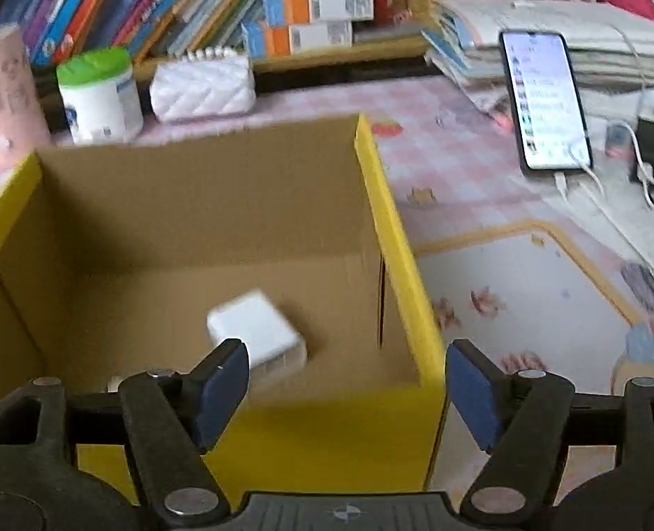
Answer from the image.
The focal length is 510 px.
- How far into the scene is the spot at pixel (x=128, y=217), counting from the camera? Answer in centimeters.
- ~36.7cm
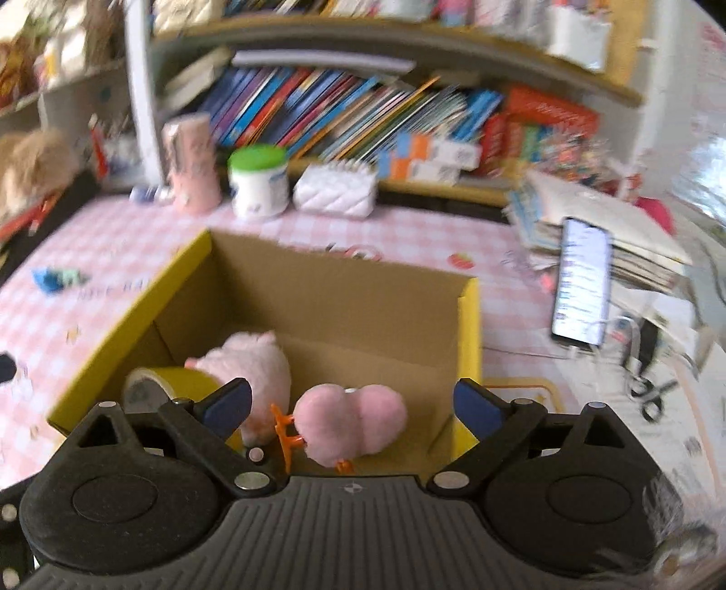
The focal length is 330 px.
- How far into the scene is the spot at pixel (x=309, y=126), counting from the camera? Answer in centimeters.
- ~57.9cm
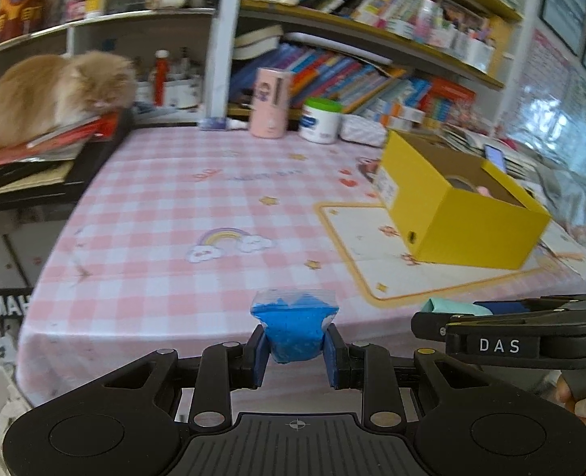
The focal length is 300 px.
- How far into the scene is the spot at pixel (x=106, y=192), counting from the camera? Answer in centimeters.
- ~40.8cm
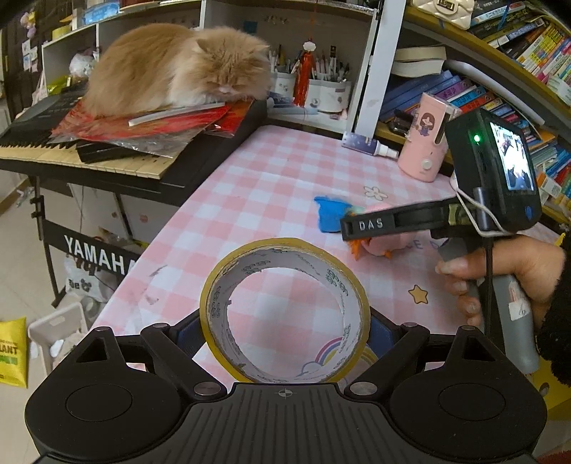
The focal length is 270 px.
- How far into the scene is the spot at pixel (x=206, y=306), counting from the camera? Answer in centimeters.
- ~12.2cm
